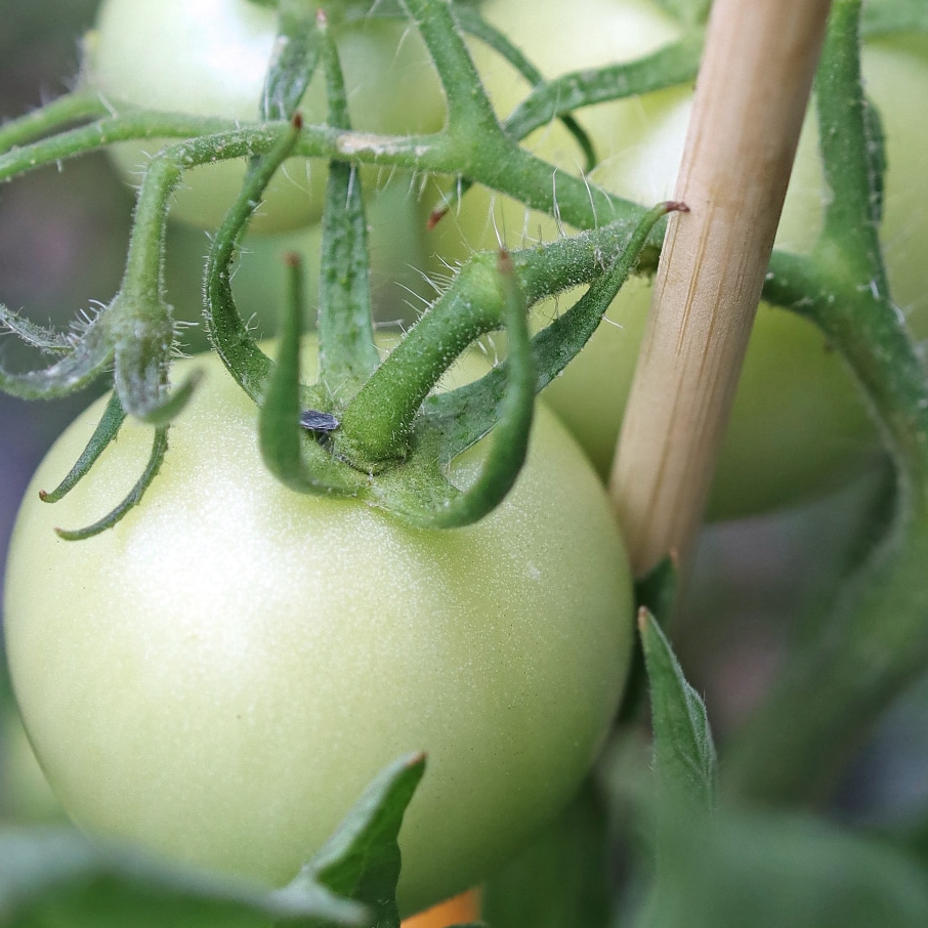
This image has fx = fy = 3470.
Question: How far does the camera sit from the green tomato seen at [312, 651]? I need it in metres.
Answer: ~0.264m

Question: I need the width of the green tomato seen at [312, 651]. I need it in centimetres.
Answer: ~4.7cm

